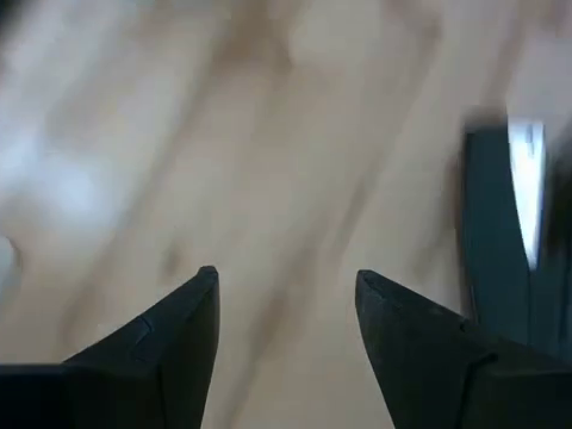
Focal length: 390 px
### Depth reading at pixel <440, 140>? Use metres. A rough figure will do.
0.21 m

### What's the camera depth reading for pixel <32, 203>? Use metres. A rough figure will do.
0.26 m

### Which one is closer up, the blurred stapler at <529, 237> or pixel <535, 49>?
The blurred stapler at <529, 237>

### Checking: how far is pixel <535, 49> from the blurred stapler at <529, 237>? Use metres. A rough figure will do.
0.12 m

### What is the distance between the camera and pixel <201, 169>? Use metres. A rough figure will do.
0.24 m

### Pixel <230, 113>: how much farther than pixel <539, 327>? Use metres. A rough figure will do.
0.10 m

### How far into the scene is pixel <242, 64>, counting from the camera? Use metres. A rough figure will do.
0.26 m

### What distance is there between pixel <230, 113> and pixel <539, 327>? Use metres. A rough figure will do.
0.19 m

